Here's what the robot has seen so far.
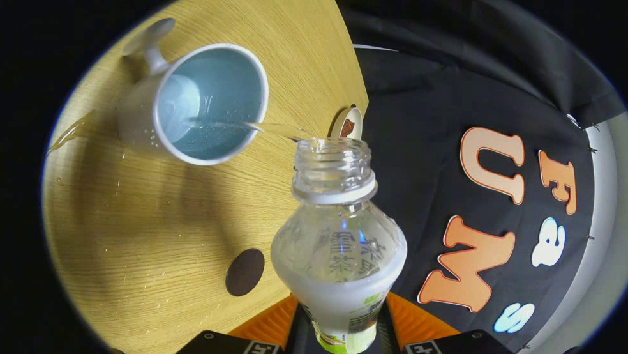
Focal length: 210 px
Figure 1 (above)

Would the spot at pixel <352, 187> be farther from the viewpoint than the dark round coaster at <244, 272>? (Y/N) N
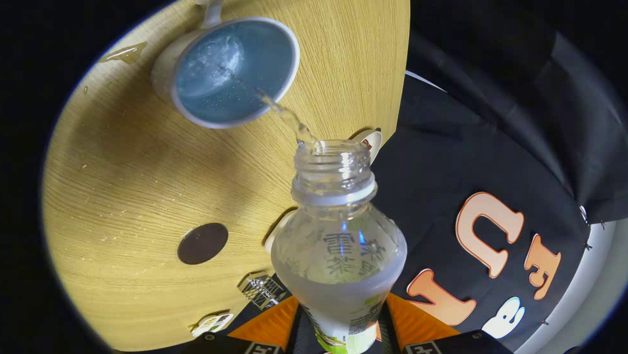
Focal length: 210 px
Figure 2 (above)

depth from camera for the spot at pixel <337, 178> 7.2cm
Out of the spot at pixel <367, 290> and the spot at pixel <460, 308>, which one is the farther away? The spot at pixel <460, 308>
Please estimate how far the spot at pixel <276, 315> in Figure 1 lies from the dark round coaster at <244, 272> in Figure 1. 27.6cm
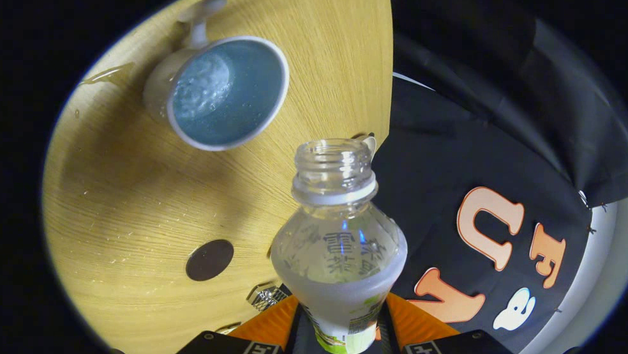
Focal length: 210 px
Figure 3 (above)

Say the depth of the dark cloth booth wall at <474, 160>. 64.5cm
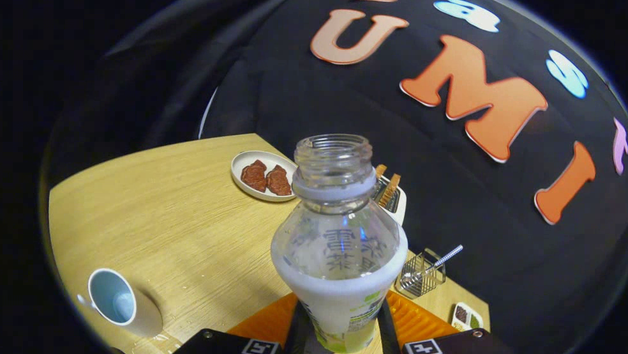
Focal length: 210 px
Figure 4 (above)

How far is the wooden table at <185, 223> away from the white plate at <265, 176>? 25.2cm
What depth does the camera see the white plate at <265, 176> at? 53.0cm
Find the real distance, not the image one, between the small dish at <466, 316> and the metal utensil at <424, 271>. 23.3cm
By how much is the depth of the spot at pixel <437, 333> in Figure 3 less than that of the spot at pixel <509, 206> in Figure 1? 41.4cm
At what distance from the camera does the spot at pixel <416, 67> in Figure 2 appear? 71.7cm
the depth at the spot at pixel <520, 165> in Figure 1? 48.9cm
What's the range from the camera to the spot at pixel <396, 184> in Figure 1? 63.9cm
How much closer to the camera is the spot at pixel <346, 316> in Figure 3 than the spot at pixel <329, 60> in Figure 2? 19.2cm
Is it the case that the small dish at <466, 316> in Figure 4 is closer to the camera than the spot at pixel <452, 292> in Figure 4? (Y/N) Y
